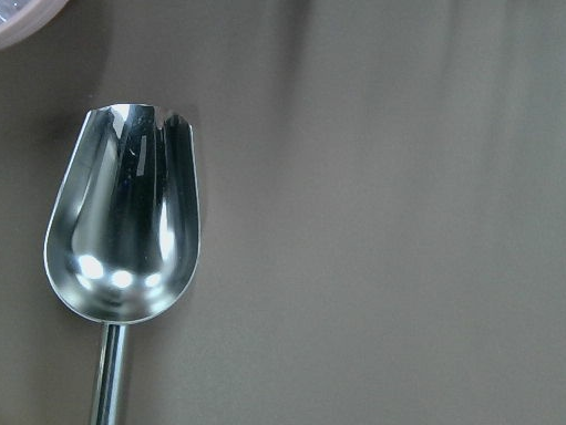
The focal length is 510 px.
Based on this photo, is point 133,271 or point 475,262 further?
point 475,262

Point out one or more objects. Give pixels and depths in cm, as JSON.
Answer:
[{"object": "metal scoop", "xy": [126, 231], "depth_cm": 33.0}]

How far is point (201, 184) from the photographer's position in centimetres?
36.6

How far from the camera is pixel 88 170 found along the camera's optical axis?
32.7 cm

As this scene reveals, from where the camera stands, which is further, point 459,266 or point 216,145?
point 459,266

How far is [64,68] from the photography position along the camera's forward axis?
1.143 ft

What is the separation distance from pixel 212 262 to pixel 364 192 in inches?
4.85

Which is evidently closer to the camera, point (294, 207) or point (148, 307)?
point (148, 307)

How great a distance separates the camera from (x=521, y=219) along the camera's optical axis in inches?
15.46

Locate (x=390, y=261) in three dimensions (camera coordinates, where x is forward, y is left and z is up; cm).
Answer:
(38.5, -7.9, -3.6)

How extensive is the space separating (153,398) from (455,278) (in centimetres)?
24.1

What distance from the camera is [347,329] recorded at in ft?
1.26

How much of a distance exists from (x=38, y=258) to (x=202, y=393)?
0.503 ft

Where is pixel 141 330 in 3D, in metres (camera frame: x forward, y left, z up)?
(0.369, 0.103, -0.085)

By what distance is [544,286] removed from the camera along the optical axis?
39.8 centimetres

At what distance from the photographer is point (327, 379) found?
1.269ft

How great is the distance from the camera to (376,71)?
372mm

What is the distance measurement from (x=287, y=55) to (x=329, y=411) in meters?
0.26
